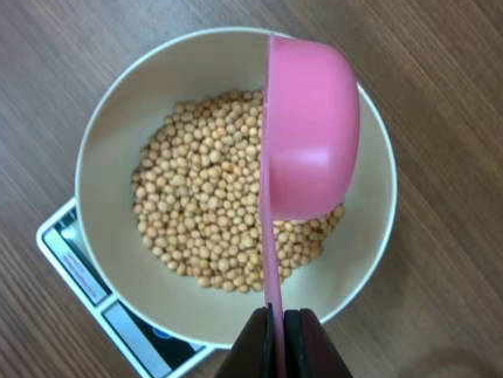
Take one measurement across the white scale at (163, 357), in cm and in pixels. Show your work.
Physical size: about 15.3 cm
Opposite edges: (47, 221), (186, 373)
Apparent size = sqrt((186 - 47)^2 + (373 - 221)^2) = 206 px
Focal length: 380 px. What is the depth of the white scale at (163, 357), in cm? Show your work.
Distance from the camera = focal length * physical size / apparent size = 380 * 15.3 / 206 = 28.2 cm
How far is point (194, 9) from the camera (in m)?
0.305
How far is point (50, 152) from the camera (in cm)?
29.8
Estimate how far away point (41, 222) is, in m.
0.296
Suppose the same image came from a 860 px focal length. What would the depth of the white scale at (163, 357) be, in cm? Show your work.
Distance from the camera = focal length * physical size / apparent size = 860 * 15.3 / 206 = 63.9 cm
